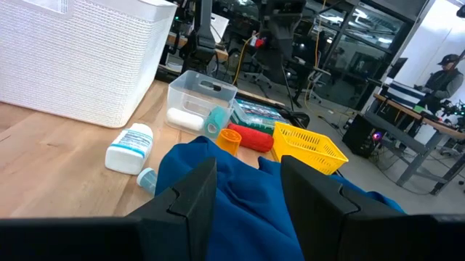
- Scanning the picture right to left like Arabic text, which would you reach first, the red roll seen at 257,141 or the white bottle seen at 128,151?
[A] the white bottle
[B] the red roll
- [B] the red roll
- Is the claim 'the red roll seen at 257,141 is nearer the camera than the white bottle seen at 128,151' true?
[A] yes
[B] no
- [B] no
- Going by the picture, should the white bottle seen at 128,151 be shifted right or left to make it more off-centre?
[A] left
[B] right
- [A] left
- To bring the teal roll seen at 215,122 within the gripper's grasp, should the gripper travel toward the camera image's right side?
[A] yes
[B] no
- [B] no
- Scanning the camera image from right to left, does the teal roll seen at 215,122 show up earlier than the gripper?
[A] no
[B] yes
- [A] no
